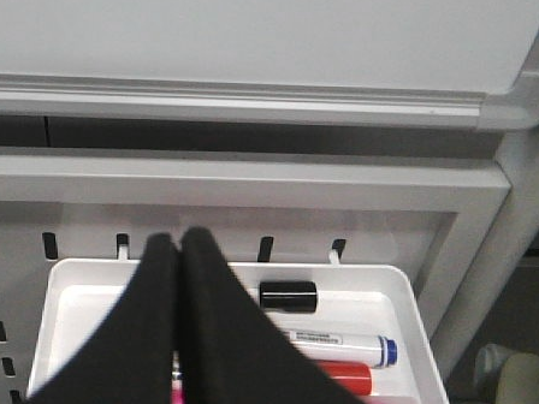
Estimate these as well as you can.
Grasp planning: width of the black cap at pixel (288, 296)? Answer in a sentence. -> It's about 0.7 in across.
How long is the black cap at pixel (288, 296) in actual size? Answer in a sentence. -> It's about 1.3 in long.
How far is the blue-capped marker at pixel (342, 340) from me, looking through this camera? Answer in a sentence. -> Its depth is about 12.1 in.
